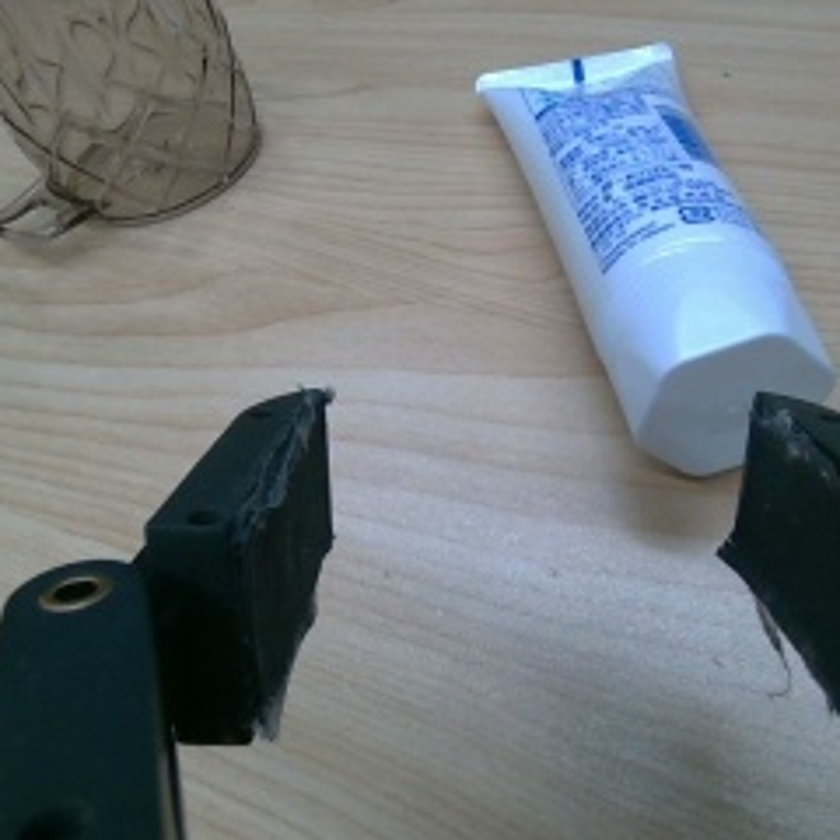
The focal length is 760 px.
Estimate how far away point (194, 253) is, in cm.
22.5
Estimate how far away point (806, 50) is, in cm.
24.1
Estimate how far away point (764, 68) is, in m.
0.239
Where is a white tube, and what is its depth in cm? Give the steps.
Location: (652, 246)
Edge pixels: (575, 287), (744, 210)
Size in pixels = sqrt((744 - 575)**2 + (287 - 210)**2) = 186 px
Actual size ~ 3.6 cm
Depth = focal length * actual size / size in pixels = 760 * 3.6 / 186 = 14.7 cm
